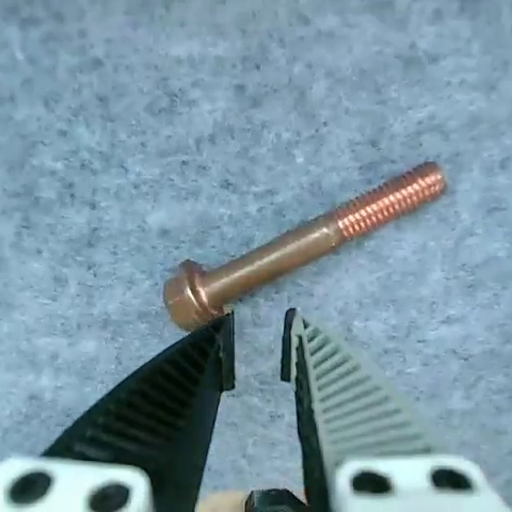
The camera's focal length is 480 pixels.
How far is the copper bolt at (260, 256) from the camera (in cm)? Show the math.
Actual span: about 7.7 cm
Endpoints: (166, 308), (434, 162)
Apparent span = sqrt((434 - 166)^2 + (308 - 162)^2) = 305 px
Depth = focal length * actual span / apparent span = 480 * 7.7 / 305 = 12.1 cm
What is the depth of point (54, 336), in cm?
14.1
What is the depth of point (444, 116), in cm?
11.0
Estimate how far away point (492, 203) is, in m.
0.119
